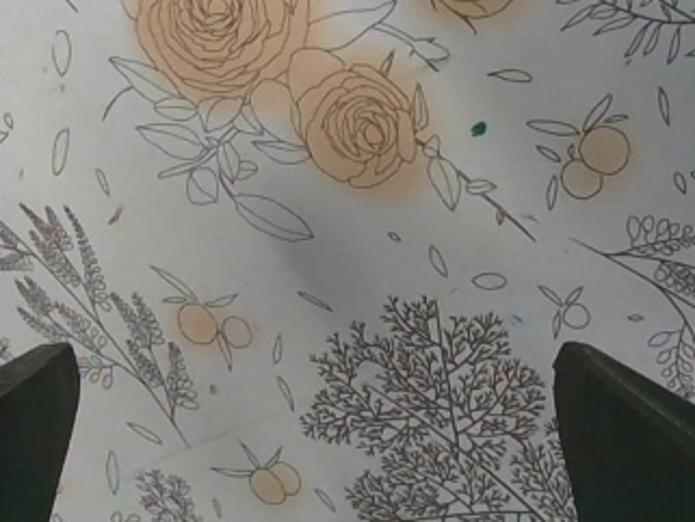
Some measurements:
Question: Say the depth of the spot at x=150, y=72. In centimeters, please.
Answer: ~19.9 cm

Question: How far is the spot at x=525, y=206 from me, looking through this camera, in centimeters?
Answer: ~18.3 cm

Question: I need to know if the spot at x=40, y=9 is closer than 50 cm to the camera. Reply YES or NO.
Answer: YES

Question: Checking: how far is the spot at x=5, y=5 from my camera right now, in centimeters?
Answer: ~20.5 cm

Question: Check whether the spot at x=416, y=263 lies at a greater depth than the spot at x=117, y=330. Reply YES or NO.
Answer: NO

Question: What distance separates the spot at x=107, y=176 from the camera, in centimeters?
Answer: ~21.1 cm

